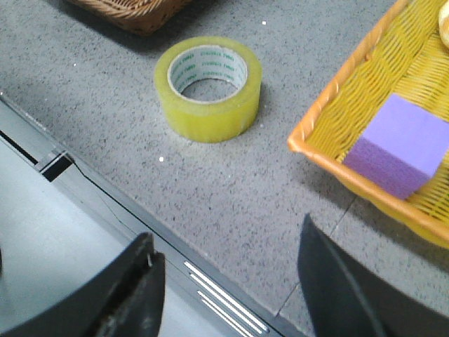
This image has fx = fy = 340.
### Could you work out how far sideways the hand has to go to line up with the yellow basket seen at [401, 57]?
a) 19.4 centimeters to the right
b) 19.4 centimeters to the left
a

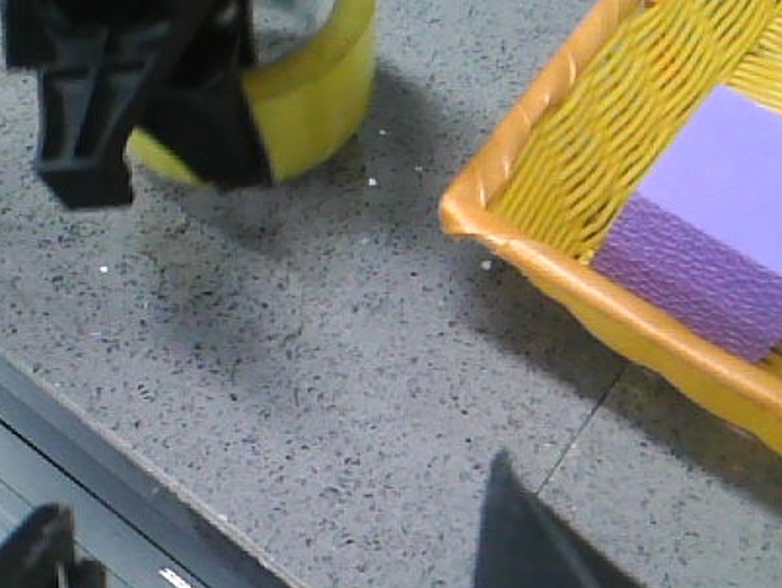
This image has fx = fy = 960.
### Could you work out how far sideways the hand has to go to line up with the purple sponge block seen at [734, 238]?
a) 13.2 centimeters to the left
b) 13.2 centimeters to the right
b

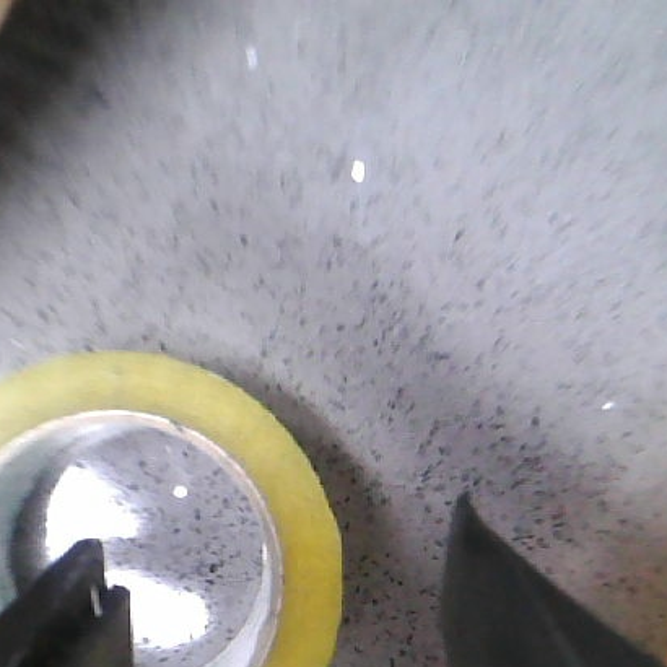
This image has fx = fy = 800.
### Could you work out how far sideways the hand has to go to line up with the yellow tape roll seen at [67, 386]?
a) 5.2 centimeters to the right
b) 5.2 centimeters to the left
b

